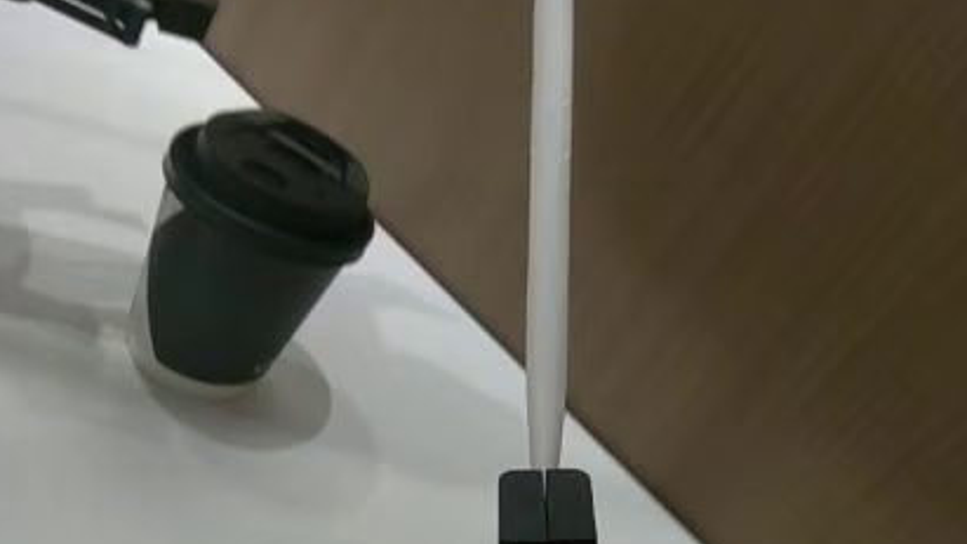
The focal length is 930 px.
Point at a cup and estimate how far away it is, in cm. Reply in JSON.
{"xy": [262, 217], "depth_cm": 34.4}
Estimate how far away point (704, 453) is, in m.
0.507
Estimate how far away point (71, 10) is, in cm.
32.4
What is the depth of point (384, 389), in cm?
47.5
